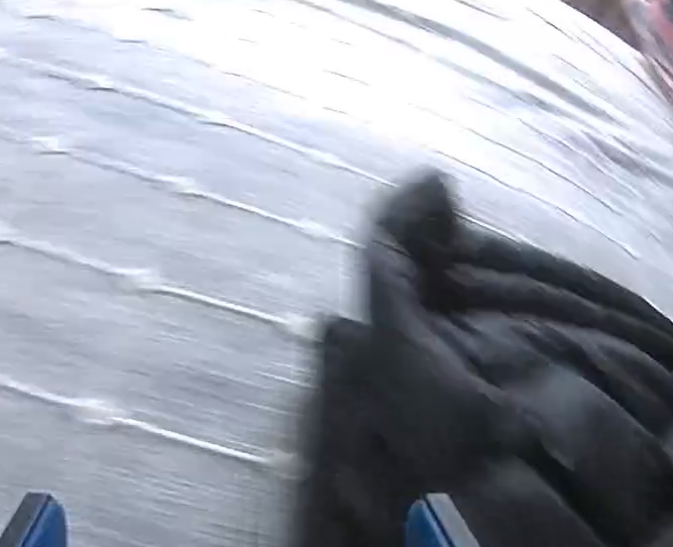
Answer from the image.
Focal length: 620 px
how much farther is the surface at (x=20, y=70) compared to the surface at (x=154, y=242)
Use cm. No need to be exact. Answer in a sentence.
The difference in camera distance, the surface at (x=20, y=70) minus the surface at (x=154, y=242), is 4cm.
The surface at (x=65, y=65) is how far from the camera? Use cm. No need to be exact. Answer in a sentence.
The surface at (x=65, y=65) is at a depth of 29cm.
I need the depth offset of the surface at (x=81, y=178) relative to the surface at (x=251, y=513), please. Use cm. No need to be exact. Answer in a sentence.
With the surface at (x=251, y=513) set to zero depth, the surface at (x=81, y=178) sits at 6cm.
